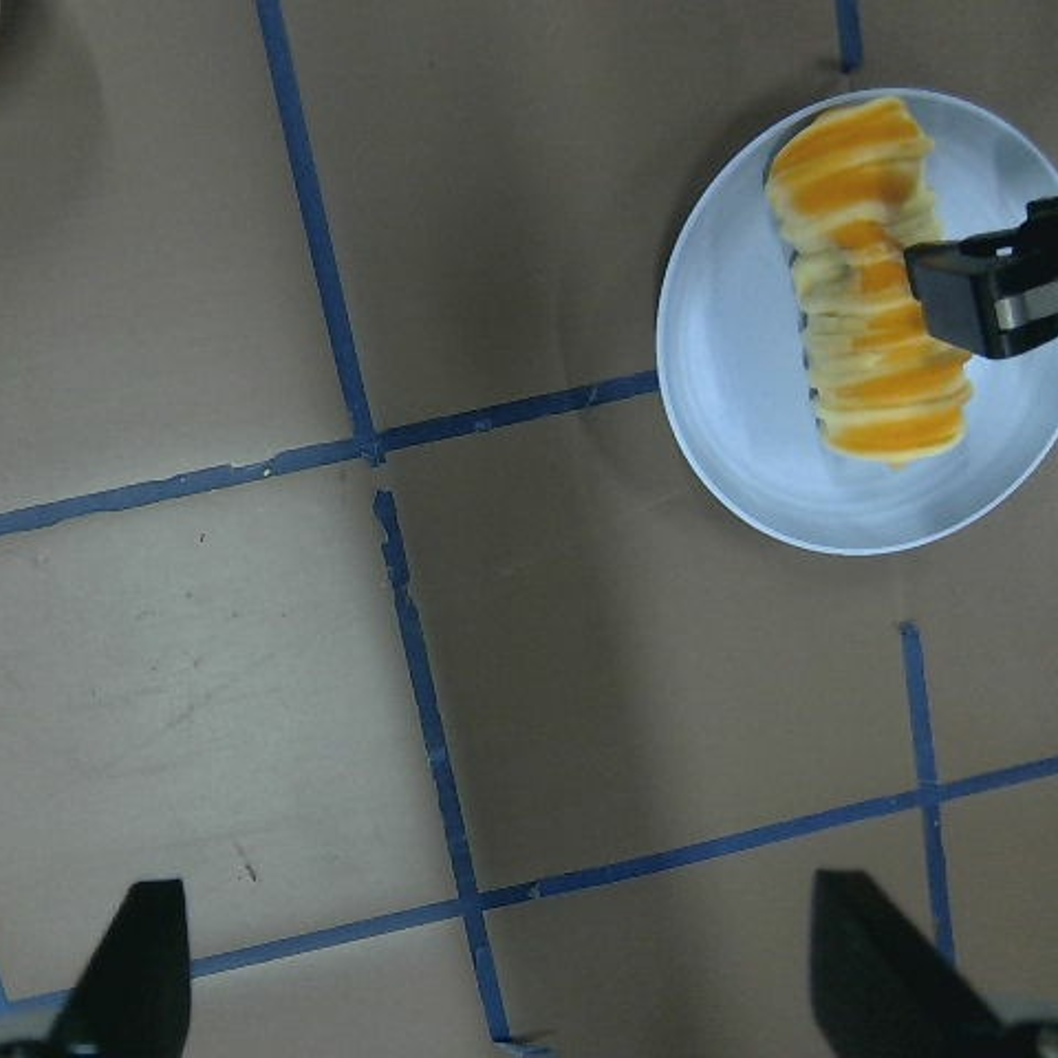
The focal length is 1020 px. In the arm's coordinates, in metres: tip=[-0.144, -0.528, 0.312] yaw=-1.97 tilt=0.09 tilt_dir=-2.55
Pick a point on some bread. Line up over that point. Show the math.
Bread: at (869, 289)
Where the gripper would land: (390, 546)
Gap right in the image: about 0.199 m
Gap up in the image: about 0.111 m
Image right, in the arm's axes = (cos(yaw), sin(yaw)) = (cos(-1.97), sin(-1.97)) = (-0.389, -0.921)
Image up, in the arm's axes = (-sin(yaw), cos(yaw)) = (0.921, -0.389)
Move = gap right * image right + gap up * image up = 0.199 * (-0.389, -0.921) + 0.111 * (0.921, -0.389) = (0.025, -0.226) m
Target = tip + move = (-0.144, -0.528) + (0.025, -0.226) = (-0.119, -0.754) m
Length of the move = sqrt(0.025^2 + (-0.226)^2) = 0.227 m
Lined up before moving (within 0.02 m)? 0.227 >= 0.02, so no
